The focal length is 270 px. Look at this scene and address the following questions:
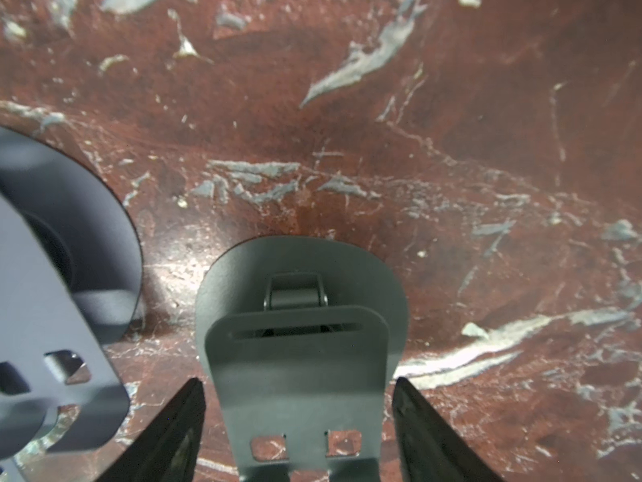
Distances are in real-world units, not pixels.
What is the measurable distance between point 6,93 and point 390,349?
0.152 meters

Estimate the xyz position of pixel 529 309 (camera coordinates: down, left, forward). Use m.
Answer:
(0.024, -0.077, 0.110)

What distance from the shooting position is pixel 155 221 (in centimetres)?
8.8

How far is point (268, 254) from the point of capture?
0.094m

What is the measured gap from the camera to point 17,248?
0.228ft

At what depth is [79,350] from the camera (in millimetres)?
83

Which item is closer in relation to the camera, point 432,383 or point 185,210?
point 185,210

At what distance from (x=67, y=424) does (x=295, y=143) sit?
0.546ft

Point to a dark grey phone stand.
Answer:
[299,375]

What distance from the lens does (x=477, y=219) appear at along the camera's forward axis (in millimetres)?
95

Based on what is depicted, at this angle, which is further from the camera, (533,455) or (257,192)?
(533,455)

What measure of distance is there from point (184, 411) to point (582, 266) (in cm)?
14.0

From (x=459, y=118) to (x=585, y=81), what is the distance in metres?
0.034

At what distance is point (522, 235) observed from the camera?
0.323ft

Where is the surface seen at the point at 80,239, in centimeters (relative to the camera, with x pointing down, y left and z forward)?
(-0.1, 8.5, 8.8)

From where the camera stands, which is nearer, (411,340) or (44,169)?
(44,169)

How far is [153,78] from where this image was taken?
7.3 cm

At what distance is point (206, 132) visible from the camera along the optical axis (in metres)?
0.080
